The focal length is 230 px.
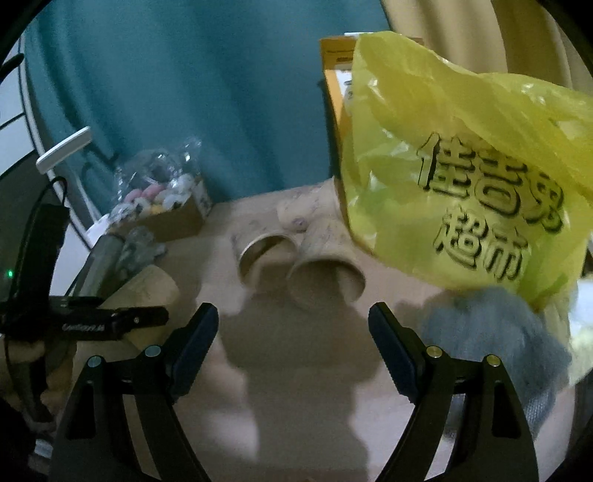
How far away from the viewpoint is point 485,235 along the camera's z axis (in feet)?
0.505

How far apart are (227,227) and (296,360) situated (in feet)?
0.908

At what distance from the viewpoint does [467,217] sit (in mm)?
167

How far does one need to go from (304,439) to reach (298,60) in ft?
1.514

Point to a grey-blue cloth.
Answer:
(493, 334)

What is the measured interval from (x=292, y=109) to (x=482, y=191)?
12.13 inches

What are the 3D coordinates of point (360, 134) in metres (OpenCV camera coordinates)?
(0.069, -0.111, 0.209)

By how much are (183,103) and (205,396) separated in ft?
1.563

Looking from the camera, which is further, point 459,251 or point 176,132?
point 176,132

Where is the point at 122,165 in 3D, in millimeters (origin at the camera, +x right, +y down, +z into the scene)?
(-384, -175, 389)

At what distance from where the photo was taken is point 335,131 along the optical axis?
34.8cm

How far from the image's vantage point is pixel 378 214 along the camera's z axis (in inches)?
9.50

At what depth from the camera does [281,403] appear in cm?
15.7

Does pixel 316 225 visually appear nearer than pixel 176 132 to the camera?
Yes

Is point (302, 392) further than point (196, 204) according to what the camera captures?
No

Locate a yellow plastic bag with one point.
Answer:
(463, 178)

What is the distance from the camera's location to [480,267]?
0.520ft

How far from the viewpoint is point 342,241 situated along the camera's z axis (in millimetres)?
209

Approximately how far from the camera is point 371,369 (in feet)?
0.532
